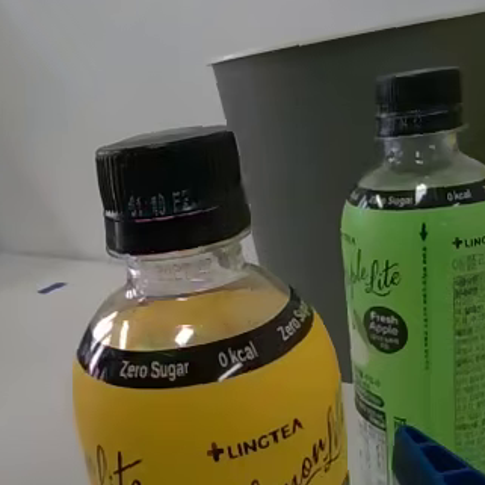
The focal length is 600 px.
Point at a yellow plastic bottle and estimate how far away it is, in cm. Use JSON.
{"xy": [221, 473], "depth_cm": 11.3}
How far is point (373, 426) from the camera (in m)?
0.245
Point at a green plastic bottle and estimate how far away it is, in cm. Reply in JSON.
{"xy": [429, 315], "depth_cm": 21.3}
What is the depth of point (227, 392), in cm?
11.2
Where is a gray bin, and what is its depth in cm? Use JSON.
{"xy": [315, 171], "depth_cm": 37.0}
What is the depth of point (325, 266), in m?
0.394
